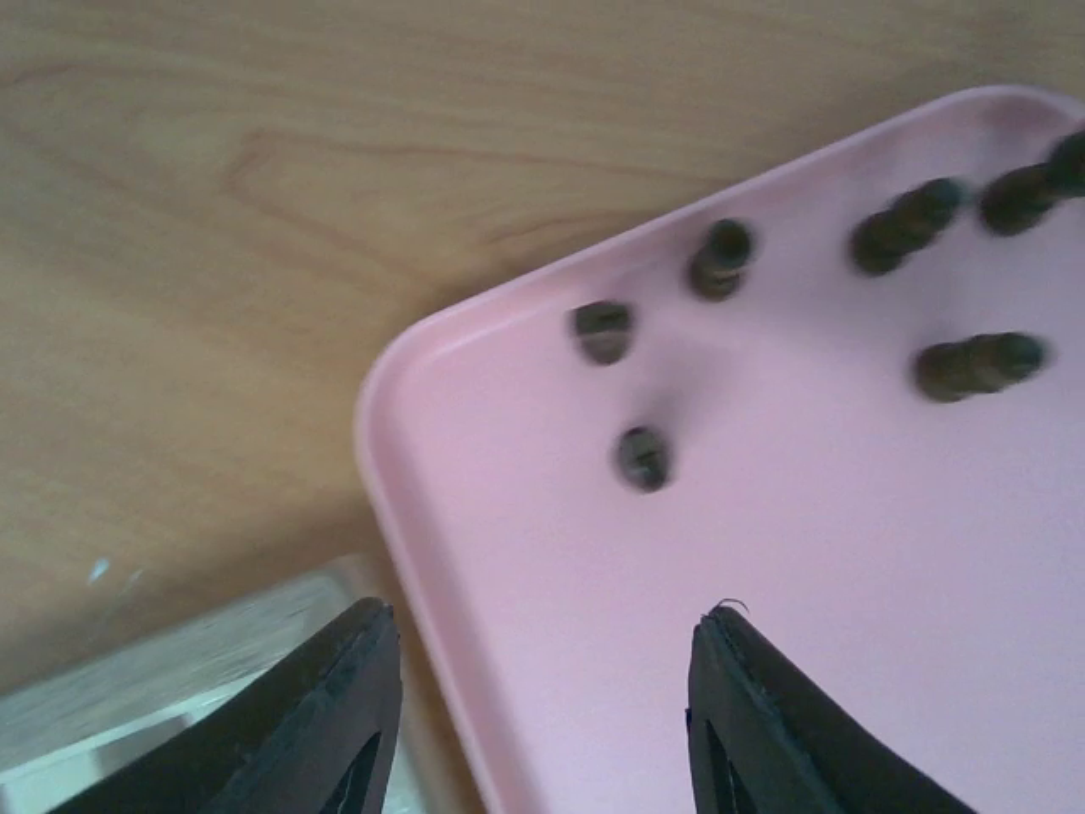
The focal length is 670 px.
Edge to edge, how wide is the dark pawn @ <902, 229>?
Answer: 0.013 meters.
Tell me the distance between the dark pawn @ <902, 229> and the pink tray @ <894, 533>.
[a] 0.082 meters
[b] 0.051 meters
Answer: [a]
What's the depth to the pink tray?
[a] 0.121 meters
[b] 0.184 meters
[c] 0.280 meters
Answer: [b]
